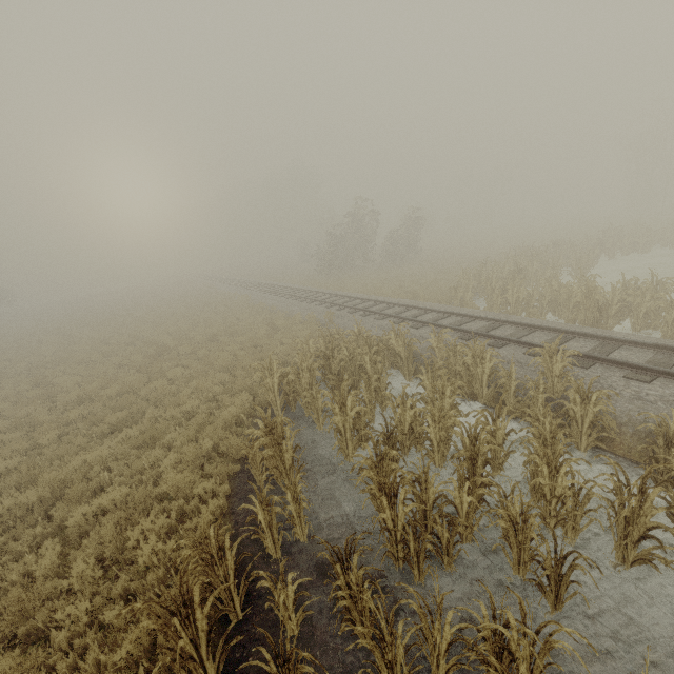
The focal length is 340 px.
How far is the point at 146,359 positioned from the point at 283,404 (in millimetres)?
9156

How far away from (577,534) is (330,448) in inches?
200

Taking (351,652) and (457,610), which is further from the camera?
(457,610)

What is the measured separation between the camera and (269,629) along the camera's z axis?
4.72m

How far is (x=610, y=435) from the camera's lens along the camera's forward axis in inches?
248

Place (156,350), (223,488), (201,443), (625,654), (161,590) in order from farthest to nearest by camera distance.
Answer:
(156,350), (201,443), (223,488), (161,590), (625,654)

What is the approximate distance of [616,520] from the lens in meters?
4.73

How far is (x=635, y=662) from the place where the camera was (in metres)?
3.88

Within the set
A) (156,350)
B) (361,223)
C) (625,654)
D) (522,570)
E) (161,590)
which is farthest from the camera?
(361,223)

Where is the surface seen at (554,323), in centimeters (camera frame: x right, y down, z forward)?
(798, -48, 1237)

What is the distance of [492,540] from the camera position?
18.1 ft

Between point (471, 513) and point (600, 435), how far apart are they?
4164 mm

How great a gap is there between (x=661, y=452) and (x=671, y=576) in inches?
73.8

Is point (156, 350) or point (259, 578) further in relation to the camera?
point (156, 350)

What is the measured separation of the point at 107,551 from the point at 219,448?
9.50 feet

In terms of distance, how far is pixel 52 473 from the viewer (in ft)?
26.3

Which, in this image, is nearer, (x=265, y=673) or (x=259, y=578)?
(x=265, y=673)

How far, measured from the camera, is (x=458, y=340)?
39.0 ft

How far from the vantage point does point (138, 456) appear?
29.8 feet
